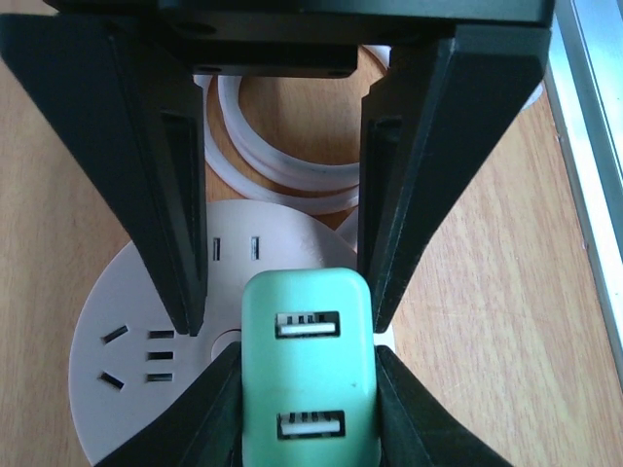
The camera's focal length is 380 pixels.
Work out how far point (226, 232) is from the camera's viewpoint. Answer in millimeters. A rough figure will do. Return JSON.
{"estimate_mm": 128}
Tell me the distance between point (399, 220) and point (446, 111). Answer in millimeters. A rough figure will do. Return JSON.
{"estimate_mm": 25}
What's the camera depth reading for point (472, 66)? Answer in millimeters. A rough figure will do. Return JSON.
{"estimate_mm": 66}
